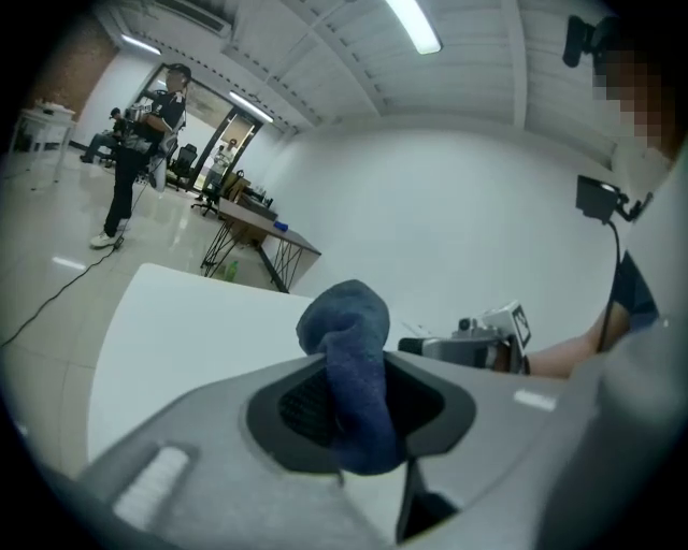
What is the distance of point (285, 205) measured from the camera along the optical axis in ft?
7.819

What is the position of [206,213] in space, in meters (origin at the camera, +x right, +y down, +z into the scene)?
(-2.937, -1.201, 2.559)

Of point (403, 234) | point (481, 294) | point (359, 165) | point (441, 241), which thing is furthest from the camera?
point (359, 165)

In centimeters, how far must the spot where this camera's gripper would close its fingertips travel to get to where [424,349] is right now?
6.3

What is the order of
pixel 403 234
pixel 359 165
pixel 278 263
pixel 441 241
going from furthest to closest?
pixel 278 263, pixel 359 165, pixel 403 234, pixel 441 241

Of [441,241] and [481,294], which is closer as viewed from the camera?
[481,294]

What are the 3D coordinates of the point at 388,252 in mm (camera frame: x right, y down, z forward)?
(293, -148, 1237)

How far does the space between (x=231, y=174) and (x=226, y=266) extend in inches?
136.28

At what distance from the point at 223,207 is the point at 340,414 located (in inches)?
56.32

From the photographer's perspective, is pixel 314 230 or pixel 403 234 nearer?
pixel 403 234

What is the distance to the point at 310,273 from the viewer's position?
1.680 metres

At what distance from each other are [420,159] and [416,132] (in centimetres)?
46.2

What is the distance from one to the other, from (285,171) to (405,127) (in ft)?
7.933

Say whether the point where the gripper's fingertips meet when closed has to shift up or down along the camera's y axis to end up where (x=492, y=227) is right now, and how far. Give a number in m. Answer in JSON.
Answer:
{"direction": "up", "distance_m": 0.345}

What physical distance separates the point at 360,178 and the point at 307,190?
894 millimetres

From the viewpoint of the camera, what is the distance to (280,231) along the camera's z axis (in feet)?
4.792

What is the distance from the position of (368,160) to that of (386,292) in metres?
1.478

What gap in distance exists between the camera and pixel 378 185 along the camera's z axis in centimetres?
144.6

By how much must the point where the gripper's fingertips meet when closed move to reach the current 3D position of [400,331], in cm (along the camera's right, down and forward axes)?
(24.0, 24.5, 65.5)

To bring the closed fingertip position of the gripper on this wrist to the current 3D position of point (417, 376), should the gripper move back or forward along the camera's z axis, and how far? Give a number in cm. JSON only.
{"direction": "back", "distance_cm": 3.8}

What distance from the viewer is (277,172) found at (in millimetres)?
3069

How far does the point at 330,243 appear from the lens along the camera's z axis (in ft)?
5.284

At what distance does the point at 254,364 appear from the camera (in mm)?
219

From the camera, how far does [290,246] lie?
6.491 ft

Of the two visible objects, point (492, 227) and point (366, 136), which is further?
point (366, 136)

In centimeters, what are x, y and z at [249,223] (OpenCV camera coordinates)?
(-77.5, -36.9, 110.2)

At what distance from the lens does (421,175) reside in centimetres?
121.0
